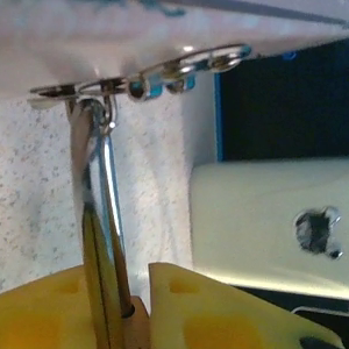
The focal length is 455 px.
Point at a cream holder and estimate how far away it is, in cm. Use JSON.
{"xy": [305, 224], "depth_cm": 40.9}
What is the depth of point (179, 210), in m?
0.427
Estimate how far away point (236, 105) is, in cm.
64.4
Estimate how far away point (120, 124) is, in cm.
31.7
